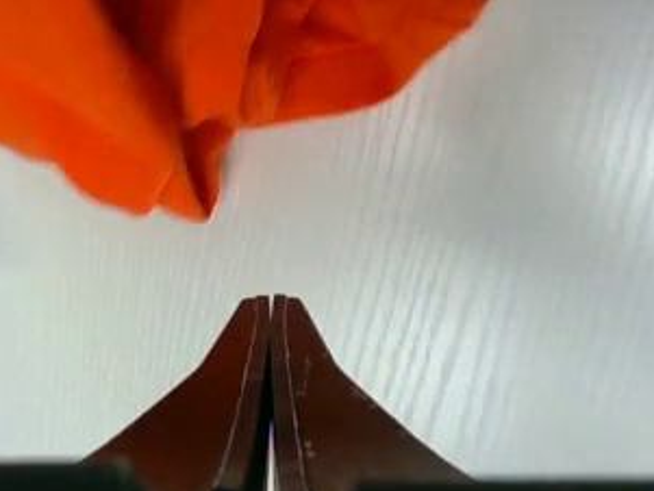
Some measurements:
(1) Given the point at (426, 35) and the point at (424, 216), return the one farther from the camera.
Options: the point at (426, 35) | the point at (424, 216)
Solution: the point at (424, 216)
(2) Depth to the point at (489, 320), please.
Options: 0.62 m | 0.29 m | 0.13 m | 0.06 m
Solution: 0.29 m
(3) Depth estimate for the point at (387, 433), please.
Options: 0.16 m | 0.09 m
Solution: 0.09 m
